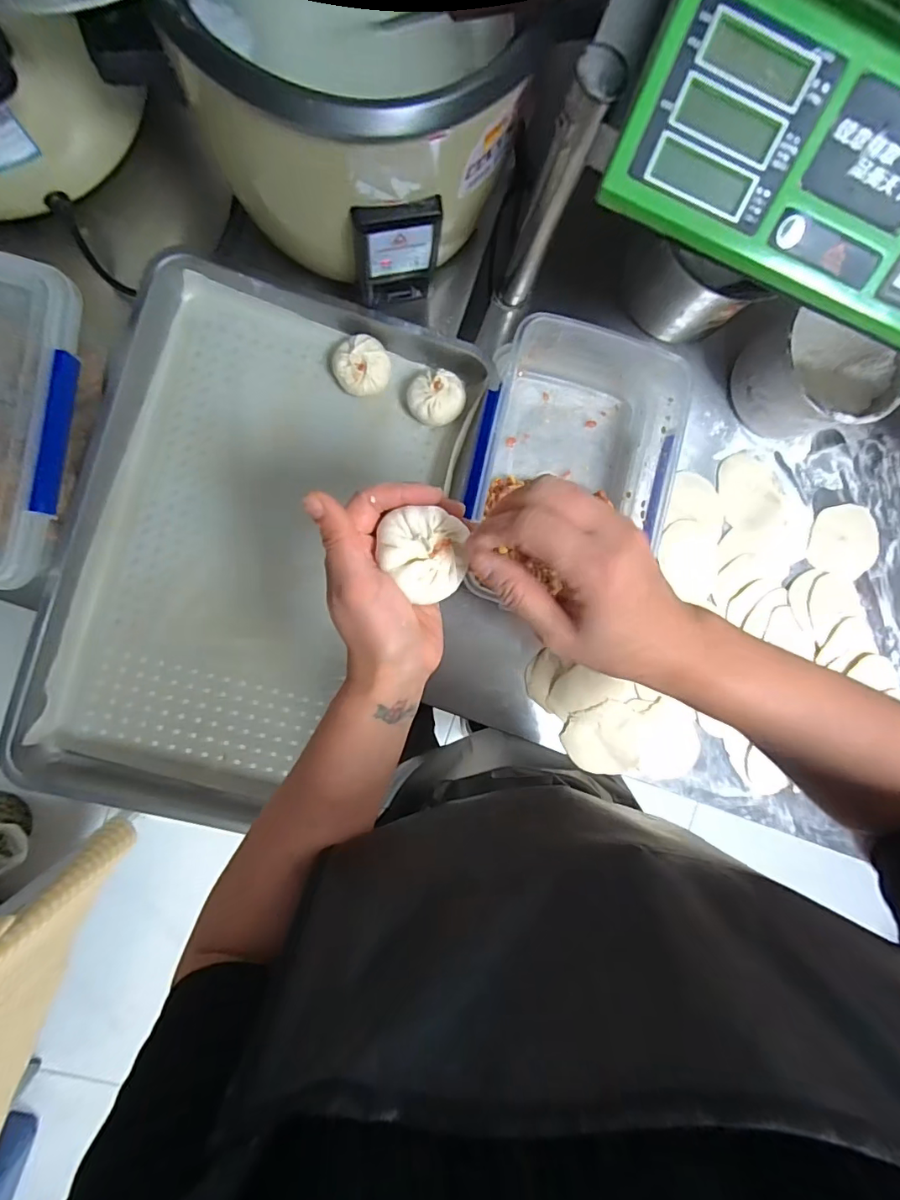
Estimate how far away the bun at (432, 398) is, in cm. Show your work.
Edges: (404, 398), (466, 398)
True span ≈ 7.2 cm
Span in the image = 466 − 404 = 62 px
Focal length ≈ 490 px
Distance = focal length × true span / span in the image = 490 × 7.2 / 62 = 56.9 cm
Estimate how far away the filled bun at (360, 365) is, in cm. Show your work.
Edges: (360, 333), (360, 397)
True span ≈ 7.3 cm
Span in the image = 397 − 333 = 64 px
Distance = focal length × true span / span in the image = 490 × 7.3 / 64 = 55.9 cm
